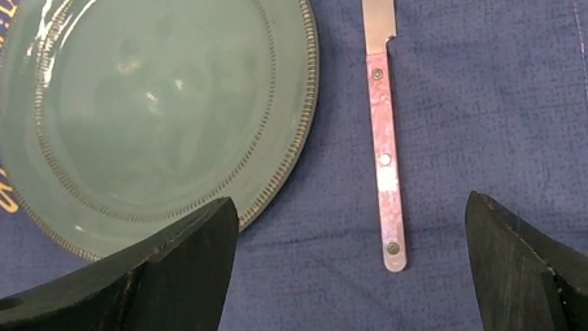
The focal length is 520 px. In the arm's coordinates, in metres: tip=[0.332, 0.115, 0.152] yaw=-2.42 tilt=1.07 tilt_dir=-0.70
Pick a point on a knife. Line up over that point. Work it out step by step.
Knife: at (379, 73)
Going straight down, the gripper lands at: (421, 217)
Error right in the picture ≈ -0.018 m
Error up in the picture ≈ 0.076 m
Picture right, in the arm's axes = (cos(yaw), sin(yaw)) = (cos(-2.42), sin(-2.42)) = (-0.751, -0.661)
Picture up, in the arm's axes = (-sin(yaw), cos(yaw)) = (0.661, -0.751)
Move = error right × picture right + error up × picture up = -0.018 × (-0.751, -0.661) + 0.076 × (0.661, -0.751) = (0.064, -0.045) m
New position = tip + move = (0.332, 0.115) + (0.064, -0.045) = (0.396, 0.070) m
Distance to move = √(0.064² + (-0.045)²) = 0.078 m
Already lined up (within 0.02 m)? 0.078 ≥ 0.02, so no
